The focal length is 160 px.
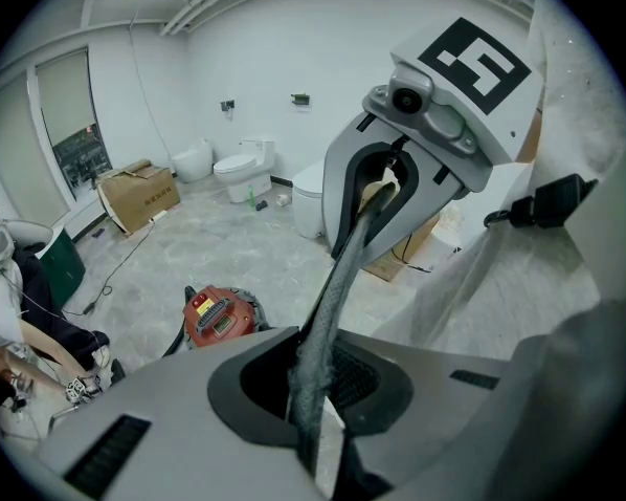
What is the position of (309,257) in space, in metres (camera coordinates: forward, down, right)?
(1.245, 0.054, -0.029)

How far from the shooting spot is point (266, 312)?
0.90 meters

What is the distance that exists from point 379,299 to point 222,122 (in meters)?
2.99

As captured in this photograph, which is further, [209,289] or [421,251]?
[421,251]

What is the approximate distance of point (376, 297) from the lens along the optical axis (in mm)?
1063

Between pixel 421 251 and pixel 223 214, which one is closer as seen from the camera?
pixel 421 251

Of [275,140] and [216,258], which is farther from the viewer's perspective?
[275,140]

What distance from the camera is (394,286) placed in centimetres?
114.3

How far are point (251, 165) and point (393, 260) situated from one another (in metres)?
1.61

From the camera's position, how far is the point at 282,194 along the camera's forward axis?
190.8cm

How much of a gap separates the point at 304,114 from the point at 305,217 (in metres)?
1.23

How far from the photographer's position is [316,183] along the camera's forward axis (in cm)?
107.3

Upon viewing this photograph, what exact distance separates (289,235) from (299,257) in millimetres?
272

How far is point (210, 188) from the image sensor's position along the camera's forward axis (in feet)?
6.23

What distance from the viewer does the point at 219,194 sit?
1.79m

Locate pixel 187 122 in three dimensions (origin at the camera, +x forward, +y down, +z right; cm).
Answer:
(178.8, -221.5, -210.6)

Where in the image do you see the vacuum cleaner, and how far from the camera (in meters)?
[220,313], 0.428 meters

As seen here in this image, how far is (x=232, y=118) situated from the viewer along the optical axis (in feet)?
5.54
